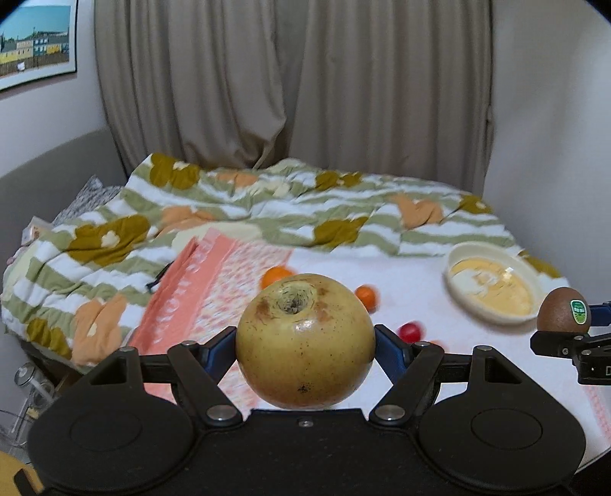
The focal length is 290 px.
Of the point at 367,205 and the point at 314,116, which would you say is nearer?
the point at 367,205

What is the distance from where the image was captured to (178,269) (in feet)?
1.444

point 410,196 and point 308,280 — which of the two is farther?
point 410,196

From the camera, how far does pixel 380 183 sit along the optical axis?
1230mm

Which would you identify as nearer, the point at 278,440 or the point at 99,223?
the point at 278,440

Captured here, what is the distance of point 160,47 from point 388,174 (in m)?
1.449

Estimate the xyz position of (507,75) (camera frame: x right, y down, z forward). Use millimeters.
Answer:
(962, -909, 867)

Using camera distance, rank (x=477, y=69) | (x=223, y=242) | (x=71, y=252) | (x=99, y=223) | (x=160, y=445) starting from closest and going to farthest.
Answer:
(x=160, y=445), (x=223, y=242), (x=71, y=252), (x=99, y=223), (x=477, y=69)

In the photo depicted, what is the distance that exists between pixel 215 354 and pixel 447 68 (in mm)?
1631

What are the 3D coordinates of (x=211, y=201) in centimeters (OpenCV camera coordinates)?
(-35.7, -24.6, 102.6)

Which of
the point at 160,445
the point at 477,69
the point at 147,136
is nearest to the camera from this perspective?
the point at 160,445

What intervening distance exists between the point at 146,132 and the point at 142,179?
1.753 feet

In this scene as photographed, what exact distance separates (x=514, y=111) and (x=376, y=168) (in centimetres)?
83.0

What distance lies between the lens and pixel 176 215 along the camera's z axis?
0.938m

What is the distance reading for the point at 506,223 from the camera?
112.0 centimetres

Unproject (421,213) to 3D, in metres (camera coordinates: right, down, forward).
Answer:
(0.427, -0.197, 0.989)

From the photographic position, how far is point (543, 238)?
2.754 feet

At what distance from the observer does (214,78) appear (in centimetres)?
112.6

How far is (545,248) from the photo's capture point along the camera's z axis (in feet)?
2.741

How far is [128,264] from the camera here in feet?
2.582

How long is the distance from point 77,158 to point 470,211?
1867mm

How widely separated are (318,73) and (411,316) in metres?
1.298

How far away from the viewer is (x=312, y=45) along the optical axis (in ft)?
3.509
